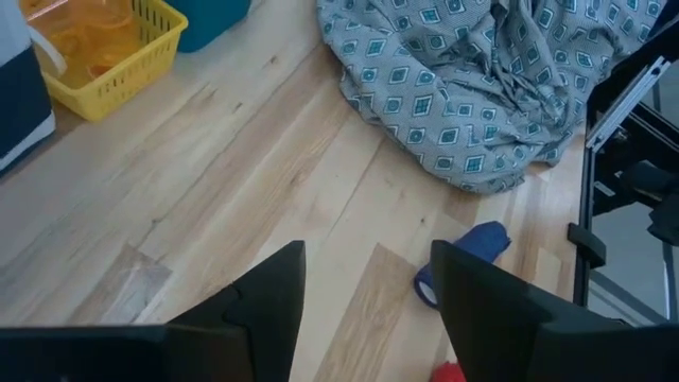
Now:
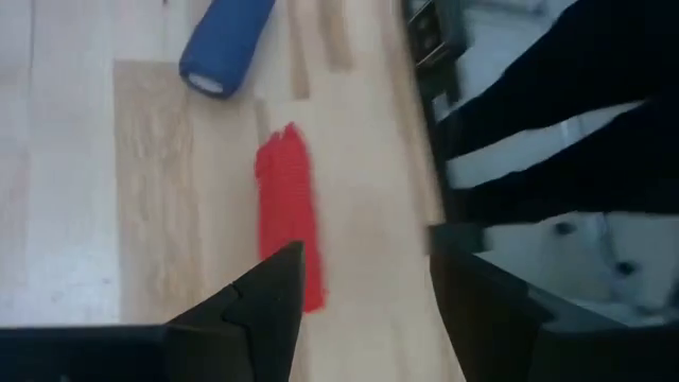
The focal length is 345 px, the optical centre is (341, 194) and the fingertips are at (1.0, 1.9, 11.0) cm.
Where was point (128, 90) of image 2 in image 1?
[377, 264]
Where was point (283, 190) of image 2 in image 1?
out of view
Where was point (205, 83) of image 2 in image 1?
[427, 292]
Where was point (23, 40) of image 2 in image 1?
[340, 209]
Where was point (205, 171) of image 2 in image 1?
[394, 350]
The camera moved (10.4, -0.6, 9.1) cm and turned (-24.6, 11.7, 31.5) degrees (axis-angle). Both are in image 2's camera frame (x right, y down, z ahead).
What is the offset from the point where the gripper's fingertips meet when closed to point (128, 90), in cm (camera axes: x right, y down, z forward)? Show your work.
Match in image 1: (377, 264)
Lens distortion: small
With the camera's turn undone = (377, 264) rotated by (24.6, -11.7, -31.5) degrees = (300, 110)
Parallax in x = 300 - 128 = 172 px
Pixels from centre = 300 - 341 = -41 px
Depth = (focal length · move right - pixels from centre · move ahead) / parallax = (345 · 10.4 - (-41) · 9.1) / 172 = (3588 - (-373.1)) / 172 = 3961.1 / 172 = 23.0 cm
Right of the camera ≈ -14.4 cm
Down from the camera ≈ -7.0 cm
Offset = (right, down, depth) - fingertips = (-14.4, -7.0, 23.0) - (1.0, 1.9, 11.0) = (-15.4, -8.9, 12.0) cm
Between the fingers? no
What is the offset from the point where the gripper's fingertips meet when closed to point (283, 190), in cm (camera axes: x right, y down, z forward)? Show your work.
Match in image 1: out of view, so can't triangulate
Depth ≈ 21.2 cm
Right of the camera = (x - centre x) · depth / focal length = (283 - 341) · 21.2 / 345 = -3.6 cm
Down from the camera = (y - centre y) · depth / focal length = (190 - 194) · 21.2 / 345 = -0.2 cm
Offset = (right, down, depth) - fingertips = (-3.6, -0.2, 21.2) - (1.0, 1.9, 11.0) = (-4.6, -2.1, 10.2) cm
Between the fingers? no
